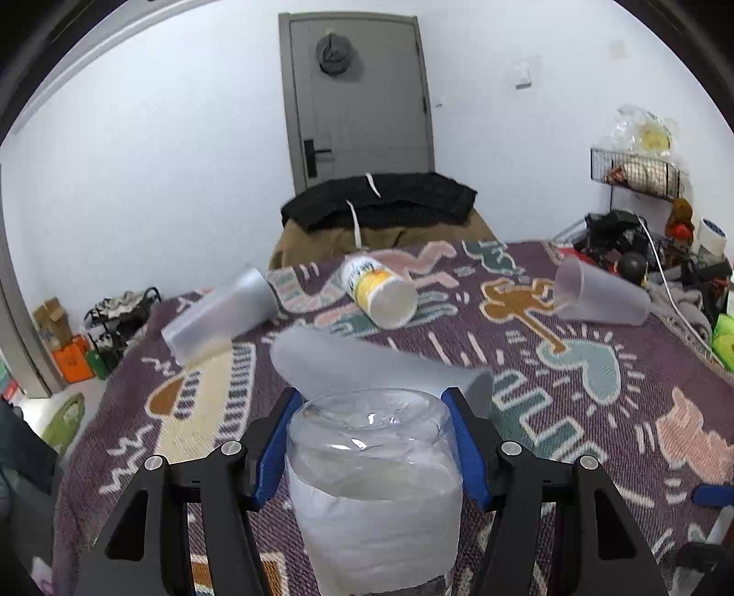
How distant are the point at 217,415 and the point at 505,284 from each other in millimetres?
434

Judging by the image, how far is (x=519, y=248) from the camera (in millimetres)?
509

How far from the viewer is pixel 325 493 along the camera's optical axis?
7.5 cm

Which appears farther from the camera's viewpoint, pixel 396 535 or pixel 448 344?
pixel 448 344

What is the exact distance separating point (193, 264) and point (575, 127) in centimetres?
201.2

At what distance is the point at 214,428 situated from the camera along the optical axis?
8.62 inches

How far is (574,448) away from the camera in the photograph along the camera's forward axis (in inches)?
6.42

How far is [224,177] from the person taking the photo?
130.4 cm

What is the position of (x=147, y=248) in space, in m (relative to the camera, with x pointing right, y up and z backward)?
(-1.377, 0.438, -1.315)

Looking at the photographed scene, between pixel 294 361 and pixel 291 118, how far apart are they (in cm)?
158.3

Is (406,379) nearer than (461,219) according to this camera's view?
Yes

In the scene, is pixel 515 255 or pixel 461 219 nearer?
pixel 515 255

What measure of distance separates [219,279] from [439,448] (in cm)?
179.5

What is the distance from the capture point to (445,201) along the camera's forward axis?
0.616 metres

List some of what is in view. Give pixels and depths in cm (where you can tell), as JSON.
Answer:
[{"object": "draped chair", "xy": [381, 206], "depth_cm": 65.3}, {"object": "clear plastic cup", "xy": [374, 482]}, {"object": "frosted cup", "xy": [381, 372], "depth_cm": 17.1}]

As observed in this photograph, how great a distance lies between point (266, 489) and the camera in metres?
0.067

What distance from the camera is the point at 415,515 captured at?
0.074 meters

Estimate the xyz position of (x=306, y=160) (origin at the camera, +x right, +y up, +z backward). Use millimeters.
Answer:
(-357, 896, -1395)
